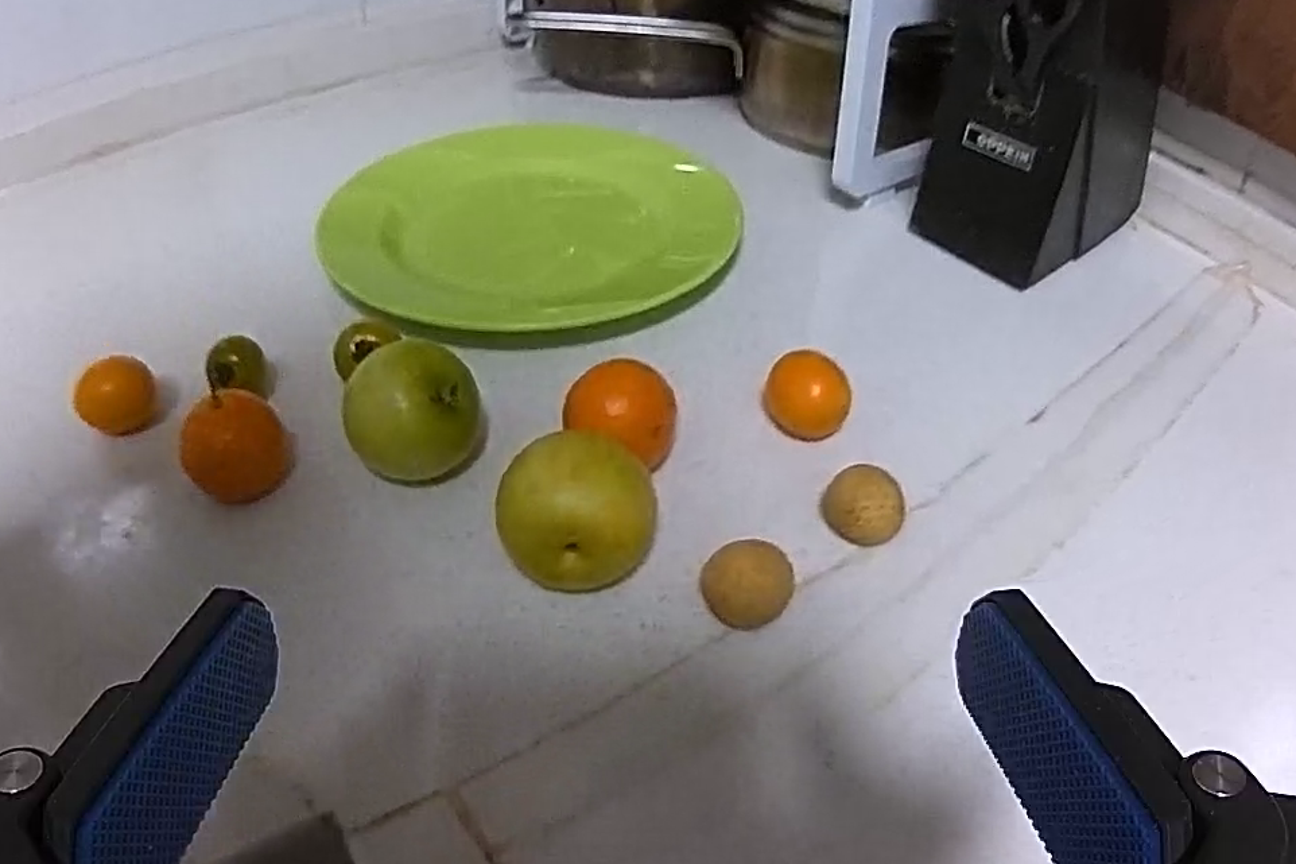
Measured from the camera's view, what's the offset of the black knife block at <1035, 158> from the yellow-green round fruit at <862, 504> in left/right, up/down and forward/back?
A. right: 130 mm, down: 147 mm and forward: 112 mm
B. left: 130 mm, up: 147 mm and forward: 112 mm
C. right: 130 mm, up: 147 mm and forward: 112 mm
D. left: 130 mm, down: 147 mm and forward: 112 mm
C
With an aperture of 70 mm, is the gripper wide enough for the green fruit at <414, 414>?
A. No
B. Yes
B
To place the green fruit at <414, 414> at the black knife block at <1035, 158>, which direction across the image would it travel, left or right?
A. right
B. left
A
